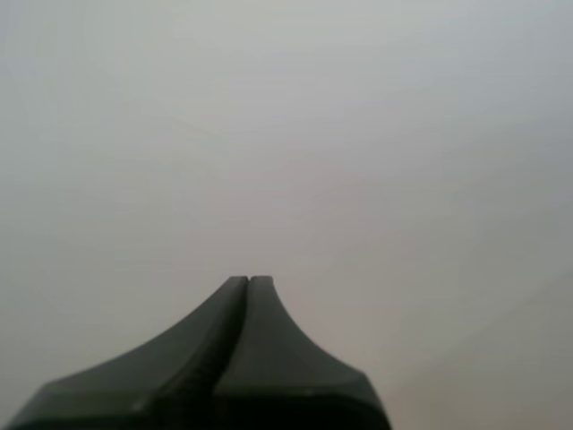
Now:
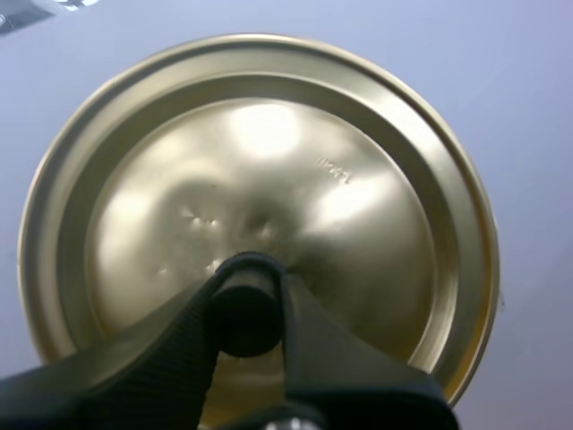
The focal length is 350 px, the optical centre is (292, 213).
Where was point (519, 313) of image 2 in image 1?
[547, 281]
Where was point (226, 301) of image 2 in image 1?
moved
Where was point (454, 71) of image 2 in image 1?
out of view
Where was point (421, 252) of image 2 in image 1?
out of view
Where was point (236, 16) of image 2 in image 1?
out of view
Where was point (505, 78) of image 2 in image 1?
out of view
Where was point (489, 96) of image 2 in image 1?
out of view
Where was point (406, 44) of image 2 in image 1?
out of view
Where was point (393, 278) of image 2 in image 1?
out of view
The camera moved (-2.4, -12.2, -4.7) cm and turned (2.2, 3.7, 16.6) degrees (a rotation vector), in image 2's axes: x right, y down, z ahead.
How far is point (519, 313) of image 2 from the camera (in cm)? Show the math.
Same point in image 1: (547, 281)
Lens distortion: small
With the camera's turn undone = (547, 281) rotated by (-2.2, -3.7, -16.6) degrees = (525, 222)
Shift in y = 222 − 313 = -91 px
Pixels from centre = 222 − 213 = 9 px
Depth = (focal length × move down − pixels from centre × move ahead) / shift = (350 × (-12.2) − 9 × (-4.7)) / (-91) = (-4270 − (-42.3)) / (-91) = -4227.7 / (-91) = 46.5 cm
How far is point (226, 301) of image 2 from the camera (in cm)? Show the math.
Same point in image 1: it moved, so can't triangulate
Estimated depth ≈ 10.4 cm
